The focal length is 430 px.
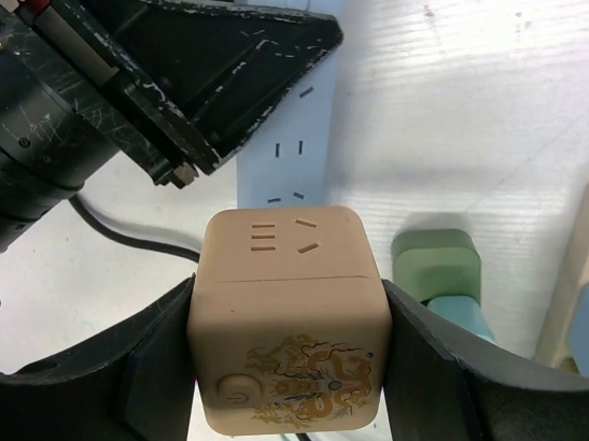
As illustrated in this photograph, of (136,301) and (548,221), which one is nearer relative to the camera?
(548,221)

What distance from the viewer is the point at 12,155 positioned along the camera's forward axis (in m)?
0.154

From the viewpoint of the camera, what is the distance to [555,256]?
23.2cm

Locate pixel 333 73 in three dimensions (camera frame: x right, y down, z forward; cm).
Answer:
(1.8, -6.9, 20.2)

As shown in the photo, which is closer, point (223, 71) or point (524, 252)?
point (223, 71)

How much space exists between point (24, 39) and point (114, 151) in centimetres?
5.4

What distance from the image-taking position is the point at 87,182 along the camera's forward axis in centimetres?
32.3

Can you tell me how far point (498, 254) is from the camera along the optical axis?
0.792 feet

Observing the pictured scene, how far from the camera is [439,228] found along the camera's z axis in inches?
9.75

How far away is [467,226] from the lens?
0.795 feet

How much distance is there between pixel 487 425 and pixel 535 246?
0.202 meters

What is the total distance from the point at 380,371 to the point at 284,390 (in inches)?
1.12

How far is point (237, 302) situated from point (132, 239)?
0.736 feet

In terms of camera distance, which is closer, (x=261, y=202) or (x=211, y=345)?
(x=211, y=345)

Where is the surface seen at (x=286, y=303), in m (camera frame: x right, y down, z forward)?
(-0.002, 0.022, 0.113)

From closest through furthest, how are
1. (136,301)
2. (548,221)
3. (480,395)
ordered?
(480,395)
(548,221)
(136,301)

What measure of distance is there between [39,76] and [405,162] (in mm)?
181

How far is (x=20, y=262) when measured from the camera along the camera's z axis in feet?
1.237

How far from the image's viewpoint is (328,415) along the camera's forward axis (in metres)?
0.128

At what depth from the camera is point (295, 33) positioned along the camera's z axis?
178mm

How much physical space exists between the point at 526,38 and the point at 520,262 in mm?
118

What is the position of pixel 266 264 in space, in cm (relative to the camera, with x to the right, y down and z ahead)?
(-0.8, 1.3, 12.7)

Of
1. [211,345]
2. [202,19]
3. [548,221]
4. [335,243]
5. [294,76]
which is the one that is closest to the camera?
[211,345]
